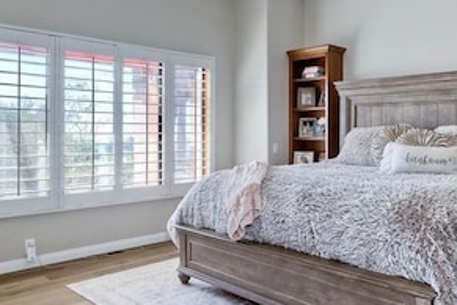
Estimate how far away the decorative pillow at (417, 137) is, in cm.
418.4
